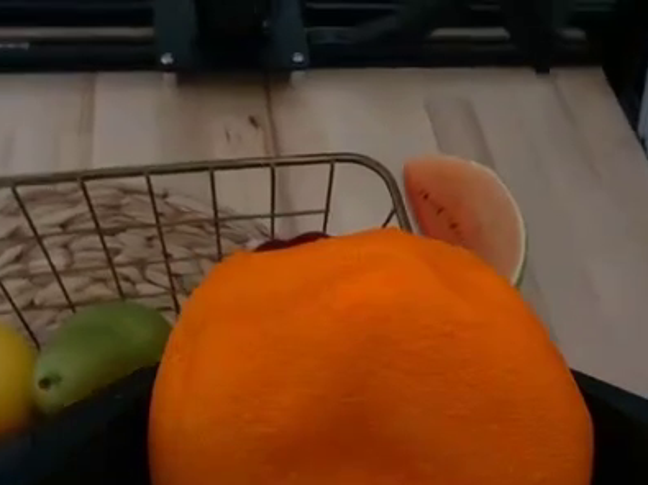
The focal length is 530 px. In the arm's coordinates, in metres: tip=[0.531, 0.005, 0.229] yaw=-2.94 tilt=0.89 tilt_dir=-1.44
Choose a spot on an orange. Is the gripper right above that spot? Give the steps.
Orange: pixel (361, 408)
Going straight down, the gripper lands at: (366, 392)
Error right in the image ≈ -0.006 m
Error up in the image ≈ -0.015 m
Image right, in the arm's axes = (cos(yaw), sin(yaw)) = (cos(-2.94), sin(-2.94)) = (-0.980, -0.200)
Image up, in the arm's axes = (-sin(yaw), cos(yaw)) = (0.200, -0.980)
Move = error right × image right + error up × image up = -0.006 × (-0.980, -0.200) + (-0.015) × (0.200, -0.980) = (0.003, 0.016) m
Goal = tip + move = (0.531, 0.005) + (0.003, 0.016) = (0.534, 0.021) m
Length of the move = √(0.003² + 0.016²) = 0.016 m
Lined up (within 0.02 m)? 0.016 < 0.02, so yes
